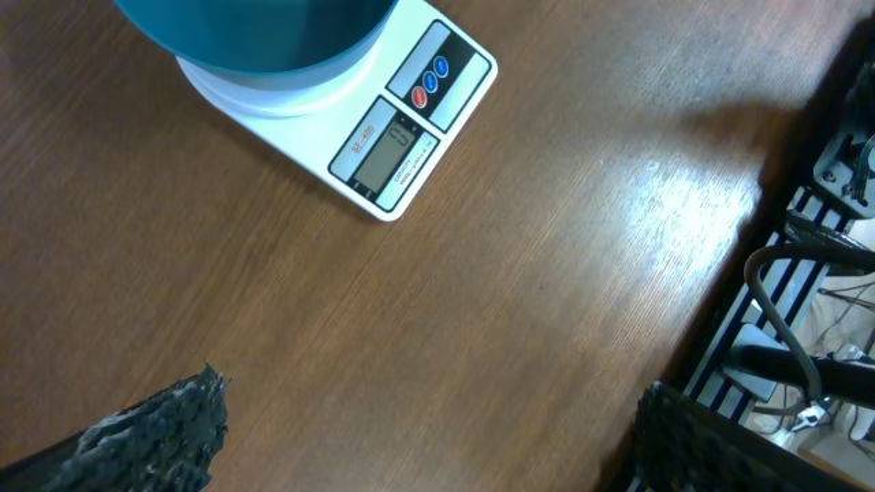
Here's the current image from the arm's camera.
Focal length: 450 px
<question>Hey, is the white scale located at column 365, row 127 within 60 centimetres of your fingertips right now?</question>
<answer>Yes</answer>
